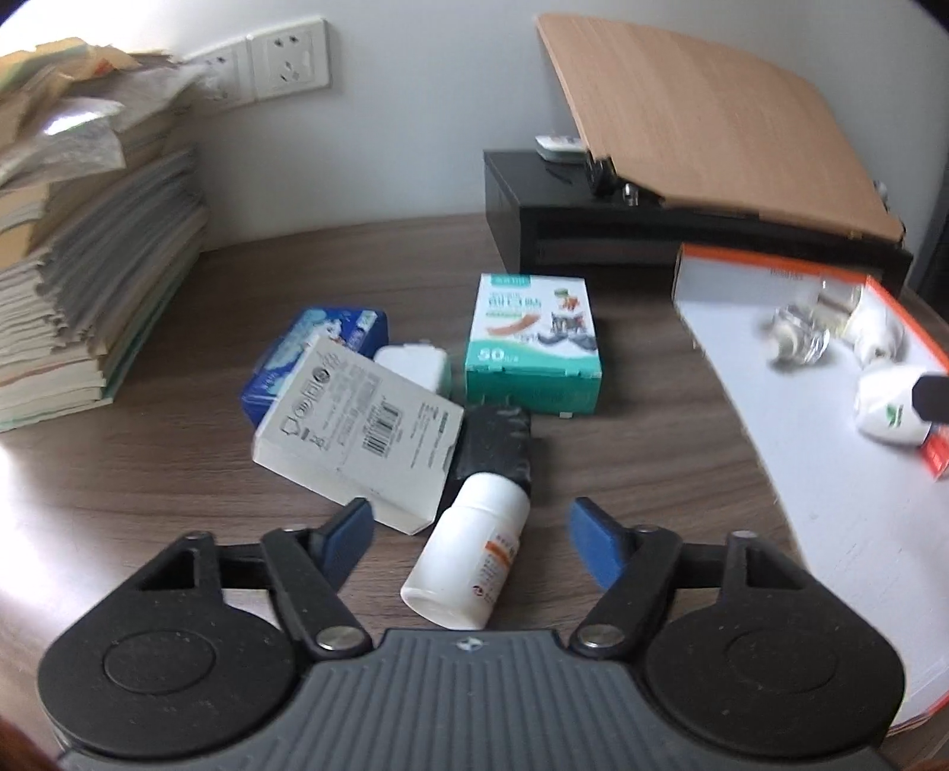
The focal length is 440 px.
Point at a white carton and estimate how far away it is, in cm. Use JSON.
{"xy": [347, 429], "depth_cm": 17.0}
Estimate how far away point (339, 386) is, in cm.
17.7
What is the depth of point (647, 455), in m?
0.21
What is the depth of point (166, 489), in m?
0.20
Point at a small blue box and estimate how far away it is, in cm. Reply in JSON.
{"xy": [360, 330], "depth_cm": 24.4}
